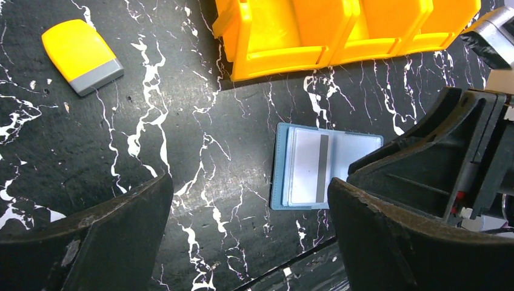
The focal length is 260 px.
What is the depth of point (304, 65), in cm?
29.0
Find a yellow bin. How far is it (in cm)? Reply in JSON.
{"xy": [282, 34], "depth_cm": 31.1}
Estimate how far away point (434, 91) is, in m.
0.440
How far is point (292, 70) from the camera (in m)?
0.287
